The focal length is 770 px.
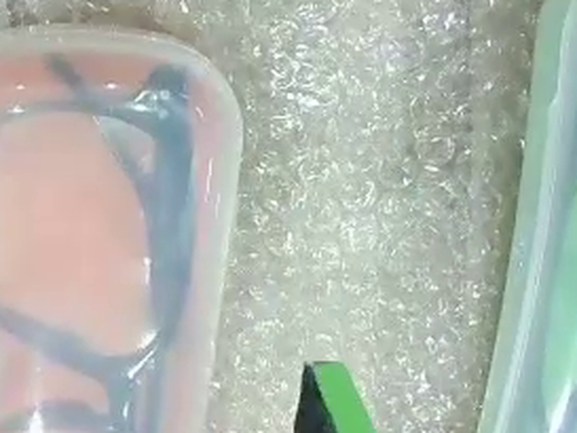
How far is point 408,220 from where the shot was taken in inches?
7.03

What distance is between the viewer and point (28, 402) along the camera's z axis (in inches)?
7.01

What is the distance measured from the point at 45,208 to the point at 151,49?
0.139 feet

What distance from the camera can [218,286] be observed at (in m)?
0.18

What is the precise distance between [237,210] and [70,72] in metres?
0.05

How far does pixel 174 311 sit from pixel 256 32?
66 millimetres

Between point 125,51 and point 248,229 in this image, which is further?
point 248,229

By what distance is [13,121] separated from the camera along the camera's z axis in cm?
15.1

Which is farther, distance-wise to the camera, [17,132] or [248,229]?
[248,229]

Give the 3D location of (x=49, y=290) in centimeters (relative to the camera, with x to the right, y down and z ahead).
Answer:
(-5.4, 1.7, 16.8)

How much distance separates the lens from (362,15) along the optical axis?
0.16 meters

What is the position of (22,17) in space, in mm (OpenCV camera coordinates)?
(-54, -41, 147)

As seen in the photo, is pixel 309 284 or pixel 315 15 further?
pixel 309 284

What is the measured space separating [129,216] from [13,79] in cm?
4.0

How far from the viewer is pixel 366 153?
17.0 centimetres

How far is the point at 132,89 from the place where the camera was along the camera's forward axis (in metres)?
0.15

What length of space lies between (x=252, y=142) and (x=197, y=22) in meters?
0.03

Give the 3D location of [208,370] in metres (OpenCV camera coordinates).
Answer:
(-0.019, 0.038, 0.183)

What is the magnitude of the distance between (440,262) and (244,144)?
0.06 m

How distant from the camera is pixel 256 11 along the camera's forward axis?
154mm

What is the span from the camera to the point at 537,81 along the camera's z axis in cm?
15.9
